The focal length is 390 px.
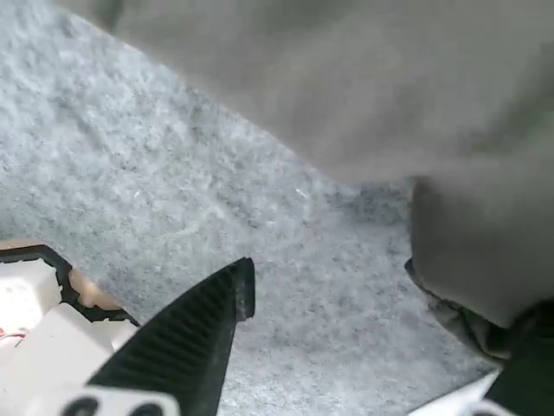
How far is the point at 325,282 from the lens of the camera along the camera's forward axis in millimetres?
167

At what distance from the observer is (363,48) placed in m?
0.107

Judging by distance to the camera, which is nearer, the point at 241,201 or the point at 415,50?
the point at 415,50

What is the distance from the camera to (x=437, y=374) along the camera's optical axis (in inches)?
7.18

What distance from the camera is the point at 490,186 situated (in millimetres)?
111

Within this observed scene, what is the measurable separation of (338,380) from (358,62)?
162 mm

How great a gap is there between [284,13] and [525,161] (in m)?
0.078

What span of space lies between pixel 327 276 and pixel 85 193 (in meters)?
0.112

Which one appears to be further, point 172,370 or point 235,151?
point 235,151

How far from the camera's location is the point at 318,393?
21.6 centimetres

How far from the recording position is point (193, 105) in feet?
0.443

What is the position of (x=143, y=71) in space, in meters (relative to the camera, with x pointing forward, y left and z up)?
(0.132, 0.048, 0.046)

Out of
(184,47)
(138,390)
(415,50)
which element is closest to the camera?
(138,390)

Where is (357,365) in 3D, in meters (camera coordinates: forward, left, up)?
(0.193, -0.035, -0.077)

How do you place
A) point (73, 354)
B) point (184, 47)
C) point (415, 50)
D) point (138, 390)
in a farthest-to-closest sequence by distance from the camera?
point (73, 354) → point (184, 47) → point (415, 50) → point (138, 390)

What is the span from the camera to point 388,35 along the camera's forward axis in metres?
0.102

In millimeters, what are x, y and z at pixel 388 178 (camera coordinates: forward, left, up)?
(129, -34, 10)

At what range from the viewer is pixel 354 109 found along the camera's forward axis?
0.380 feet

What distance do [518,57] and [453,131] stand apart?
23mm

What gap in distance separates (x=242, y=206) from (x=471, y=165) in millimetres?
83

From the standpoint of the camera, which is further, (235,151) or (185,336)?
(235,151)

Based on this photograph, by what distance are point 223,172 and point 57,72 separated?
6.9cm

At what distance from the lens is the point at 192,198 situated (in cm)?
15.8
